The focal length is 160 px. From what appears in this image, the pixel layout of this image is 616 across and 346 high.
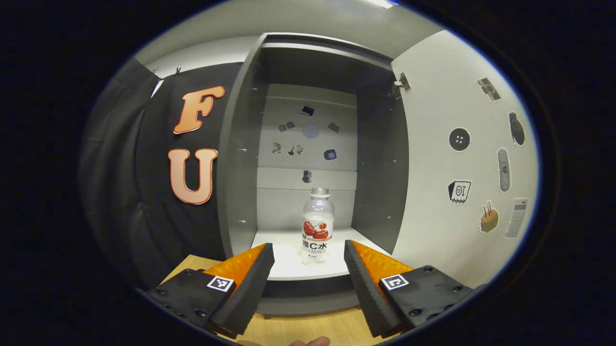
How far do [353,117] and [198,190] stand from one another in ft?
2.491

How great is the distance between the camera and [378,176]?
404 mm

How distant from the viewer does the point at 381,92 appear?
36.6cm

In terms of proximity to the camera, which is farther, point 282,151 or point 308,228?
point 282,151

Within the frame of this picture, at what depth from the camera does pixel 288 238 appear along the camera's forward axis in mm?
427

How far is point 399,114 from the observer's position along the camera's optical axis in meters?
0.307

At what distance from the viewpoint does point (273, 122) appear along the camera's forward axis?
19.29 inches

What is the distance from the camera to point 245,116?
0.853 ft

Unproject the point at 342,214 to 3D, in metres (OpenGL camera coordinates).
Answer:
(0.129, -0.160, -0.527)

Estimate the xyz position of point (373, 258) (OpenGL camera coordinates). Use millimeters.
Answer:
(55, -79, -102)

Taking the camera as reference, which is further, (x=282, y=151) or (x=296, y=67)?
(x=282, y=151)

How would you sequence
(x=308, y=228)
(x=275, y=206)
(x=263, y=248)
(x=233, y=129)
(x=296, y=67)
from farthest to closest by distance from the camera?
(x=275, y=206)
(x=296, y=67)
(x=308, y=228)
(x=233, y=129)
(x=263, y=248)

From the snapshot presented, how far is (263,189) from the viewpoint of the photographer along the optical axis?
0.480m

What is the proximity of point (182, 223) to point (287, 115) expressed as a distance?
2.598 ft

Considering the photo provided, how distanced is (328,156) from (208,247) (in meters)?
0.772

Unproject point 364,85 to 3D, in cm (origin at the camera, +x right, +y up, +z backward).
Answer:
(20.3, 36.1, -43.3)

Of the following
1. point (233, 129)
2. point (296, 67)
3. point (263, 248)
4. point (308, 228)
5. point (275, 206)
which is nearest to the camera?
point (263, 248)

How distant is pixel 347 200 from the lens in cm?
52.5

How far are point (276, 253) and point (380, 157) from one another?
0.400m

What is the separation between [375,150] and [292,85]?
1.345 ft

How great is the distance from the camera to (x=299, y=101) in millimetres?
505

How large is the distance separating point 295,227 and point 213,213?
1.300ft

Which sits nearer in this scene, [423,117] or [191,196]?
[423,117]
